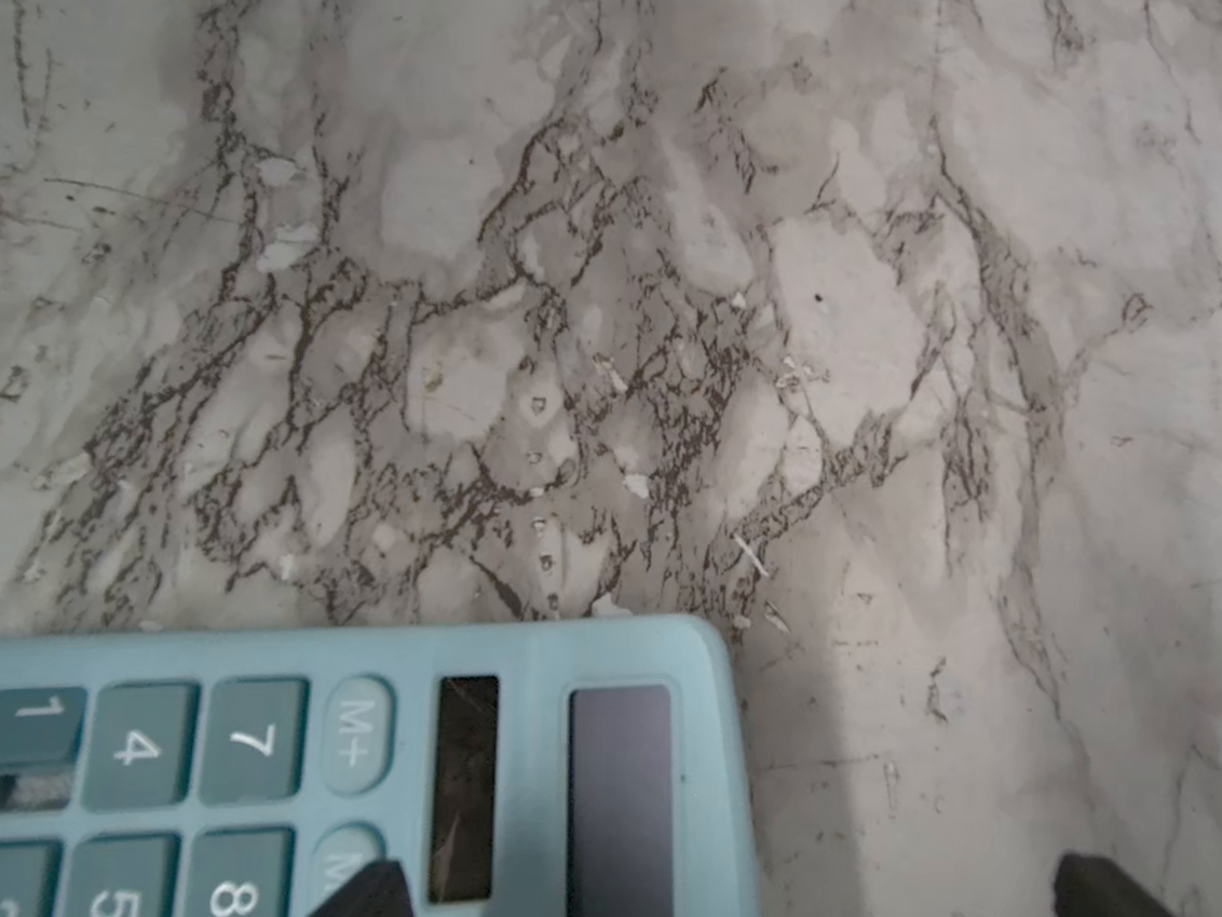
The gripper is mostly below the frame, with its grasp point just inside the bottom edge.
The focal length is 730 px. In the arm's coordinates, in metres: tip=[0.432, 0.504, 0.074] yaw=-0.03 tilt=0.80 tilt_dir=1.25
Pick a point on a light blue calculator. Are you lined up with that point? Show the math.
Light blue calculator: at (82, 812)
Going straight down, the gripper lands at: (697, 889)
Error right in the picture ≈ -0.089 m
Error up in the picture ≈ 0.009 m
Picture right, in the arm's axes = (cos(yaw), sin(yaw)) = (cos(-0.03), sin(-0.03)) = (1.000, -0.030)
Picture up, in the arm's axes = (-sin(yaw), cos(yaw)) = (0.030, 1.000)
Move = error right × picture right + error up × picture up = -0.089 × (1.000, -0.030) + 0.009 × (0.030, 1.000) = (-0.089, 0.012) m
Target = tip + move = (0.432, 0.504) + (-0.089, 0.012) = (0.343, 0.516) m
Distance to move = √((-0.089)² + 0.012²) = 0.090 m
Lined up (within 0.02 m)? 0.090 ≥ 0.02, so no
